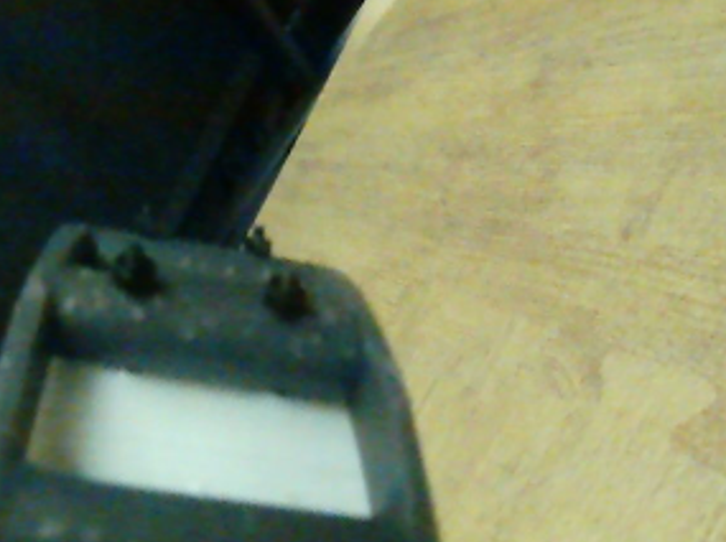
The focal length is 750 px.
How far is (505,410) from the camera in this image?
0.960 ft

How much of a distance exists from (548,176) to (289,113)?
0.31m

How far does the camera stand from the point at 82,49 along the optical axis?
1.756ft

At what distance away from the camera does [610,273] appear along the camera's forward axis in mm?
292

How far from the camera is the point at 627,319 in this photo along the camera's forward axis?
0.902ft

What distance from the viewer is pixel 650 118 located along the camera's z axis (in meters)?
0.32

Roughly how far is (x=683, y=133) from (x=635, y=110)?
2.9 cm

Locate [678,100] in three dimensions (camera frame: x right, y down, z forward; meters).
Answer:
(0.104, -0.057, 0.311)

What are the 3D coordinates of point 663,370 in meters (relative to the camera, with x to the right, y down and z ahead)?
(0.084, 0.030, 0.255)

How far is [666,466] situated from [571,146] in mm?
145

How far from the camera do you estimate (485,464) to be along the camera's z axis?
28.6 cm

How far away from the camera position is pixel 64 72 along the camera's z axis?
0.53m

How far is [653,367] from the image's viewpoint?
0.26 metres

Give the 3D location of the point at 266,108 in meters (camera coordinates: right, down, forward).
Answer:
(-0.078, -0.123, 0.613)

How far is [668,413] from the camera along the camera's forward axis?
0.809 ft
